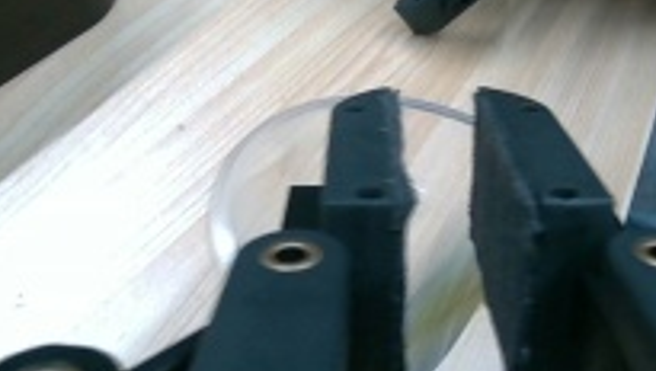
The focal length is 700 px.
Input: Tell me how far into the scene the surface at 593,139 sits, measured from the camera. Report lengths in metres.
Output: Around 0.286 m.
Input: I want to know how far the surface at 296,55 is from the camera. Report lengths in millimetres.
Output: Around 290 mm.
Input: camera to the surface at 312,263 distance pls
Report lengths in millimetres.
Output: Around 78 mm.
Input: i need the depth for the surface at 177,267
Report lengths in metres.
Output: Around 0.215 m.
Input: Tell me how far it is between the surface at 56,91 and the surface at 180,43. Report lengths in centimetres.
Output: Around 5.3 cm.
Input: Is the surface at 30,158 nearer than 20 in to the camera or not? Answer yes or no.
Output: Yes.
